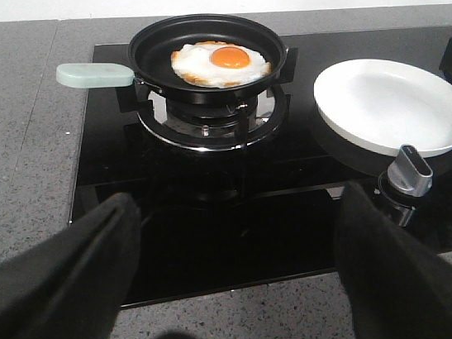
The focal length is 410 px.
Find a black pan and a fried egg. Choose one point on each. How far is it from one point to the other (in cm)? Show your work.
Black pan: at (154, 54), depth ~ 45.9 cm
Fried egg: at (221, 63), depth ~ 43.6 cm
Offset across the image ~ 7.7 cm
Depth offset = 45.9 - 43.6 = 2.3 cm
Straight-line distance = sqrt(offset across the image**2 + depth offset**2) = sqrt(7.7**2 + 2.3**2) = 8.0 cm
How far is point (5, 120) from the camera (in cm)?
46.4
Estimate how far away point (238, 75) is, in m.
0.422
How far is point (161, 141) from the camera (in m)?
0.439
